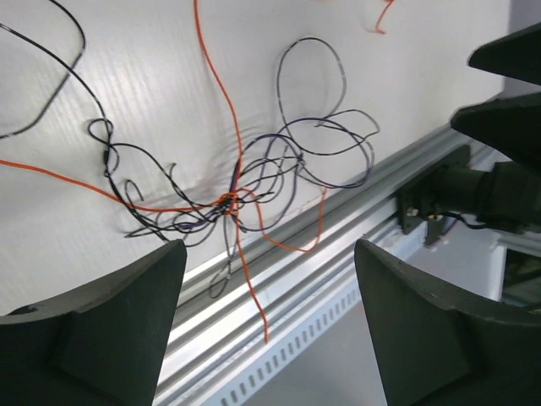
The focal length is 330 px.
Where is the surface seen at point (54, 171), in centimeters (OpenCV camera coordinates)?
(-12.7, -2.2, 19.1)

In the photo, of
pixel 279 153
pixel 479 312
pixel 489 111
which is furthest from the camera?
pixel 279 153

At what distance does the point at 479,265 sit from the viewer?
70.8 centimetres

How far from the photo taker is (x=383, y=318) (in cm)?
11.2

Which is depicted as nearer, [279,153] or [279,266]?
[279,153]

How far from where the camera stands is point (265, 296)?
324mm

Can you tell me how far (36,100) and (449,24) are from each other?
0.467 meters

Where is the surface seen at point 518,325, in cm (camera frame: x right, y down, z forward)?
(4.0, 1.9, 5.3)

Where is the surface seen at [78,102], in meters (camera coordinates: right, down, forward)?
(-0.113, -0.061, 0.191)

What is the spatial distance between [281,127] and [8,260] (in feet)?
0.702

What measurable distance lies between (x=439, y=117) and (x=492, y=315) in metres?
0.462

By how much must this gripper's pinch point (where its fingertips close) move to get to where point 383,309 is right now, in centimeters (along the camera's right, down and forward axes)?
(3.9, 1.7, -3.8)

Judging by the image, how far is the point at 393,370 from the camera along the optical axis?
0.336 ft

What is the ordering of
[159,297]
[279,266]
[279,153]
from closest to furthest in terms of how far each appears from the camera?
[159,297] < [279,153] < [279,266]

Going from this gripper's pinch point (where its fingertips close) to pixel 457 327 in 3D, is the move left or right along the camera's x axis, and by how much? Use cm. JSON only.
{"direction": "right", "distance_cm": 3.9}

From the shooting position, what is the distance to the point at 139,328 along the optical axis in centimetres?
9.9

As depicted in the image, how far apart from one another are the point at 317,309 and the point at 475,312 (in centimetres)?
32.4

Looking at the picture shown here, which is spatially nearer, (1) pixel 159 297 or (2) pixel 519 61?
(1) pixel 159 297

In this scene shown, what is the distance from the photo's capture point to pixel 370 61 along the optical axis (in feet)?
1.124

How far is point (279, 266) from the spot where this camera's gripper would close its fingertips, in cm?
18.2

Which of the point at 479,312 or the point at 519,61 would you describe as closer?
the point at 479,312

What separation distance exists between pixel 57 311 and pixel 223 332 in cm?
24.8

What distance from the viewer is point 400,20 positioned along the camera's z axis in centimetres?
35.9

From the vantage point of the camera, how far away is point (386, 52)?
0.356 metres

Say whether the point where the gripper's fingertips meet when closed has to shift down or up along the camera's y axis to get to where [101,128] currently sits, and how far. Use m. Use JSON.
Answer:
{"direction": "up", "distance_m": 0.066}

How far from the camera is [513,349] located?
0.168 ft

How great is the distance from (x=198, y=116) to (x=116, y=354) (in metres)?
0.187
